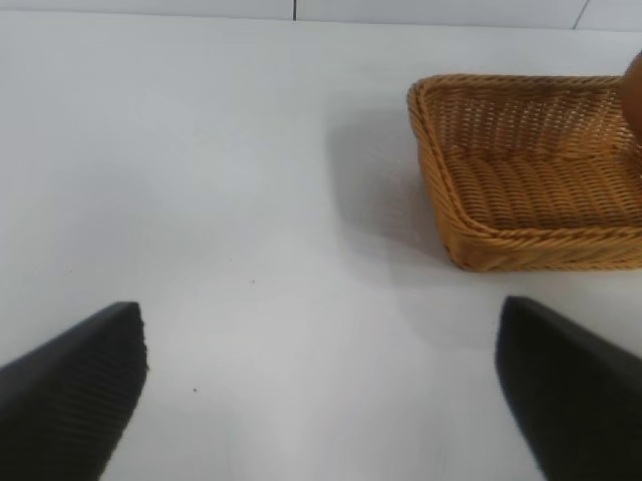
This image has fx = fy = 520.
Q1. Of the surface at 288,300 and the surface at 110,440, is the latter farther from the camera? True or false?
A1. false

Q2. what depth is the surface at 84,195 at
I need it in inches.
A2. 18.1 in

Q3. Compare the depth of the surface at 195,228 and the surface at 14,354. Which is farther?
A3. the surface at 195,228

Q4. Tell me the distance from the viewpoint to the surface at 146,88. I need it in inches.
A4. 21.9 in

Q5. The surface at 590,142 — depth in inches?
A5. 20.5 in

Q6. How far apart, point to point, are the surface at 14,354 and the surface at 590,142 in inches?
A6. 21.0 in

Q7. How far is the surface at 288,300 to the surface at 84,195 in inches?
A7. 8.2 in

